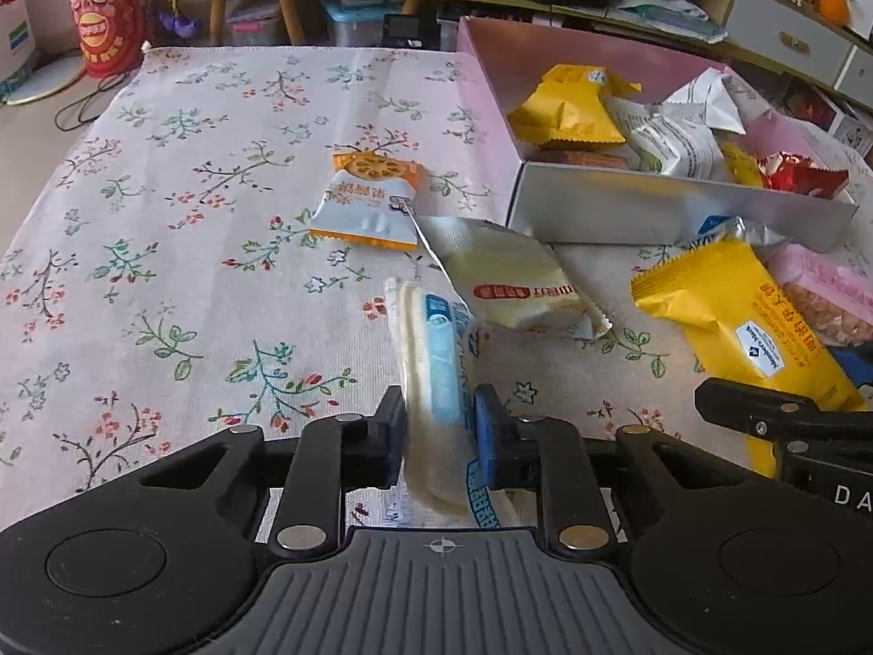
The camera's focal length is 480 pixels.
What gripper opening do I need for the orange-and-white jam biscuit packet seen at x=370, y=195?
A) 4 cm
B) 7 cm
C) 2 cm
A)
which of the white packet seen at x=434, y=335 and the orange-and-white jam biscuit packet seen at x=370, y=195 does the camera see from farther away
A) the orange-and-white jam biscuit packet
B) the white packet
A)
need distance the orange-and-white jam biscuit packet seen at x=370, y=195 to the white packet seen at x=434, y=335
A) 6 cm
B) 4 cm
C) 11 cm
C)
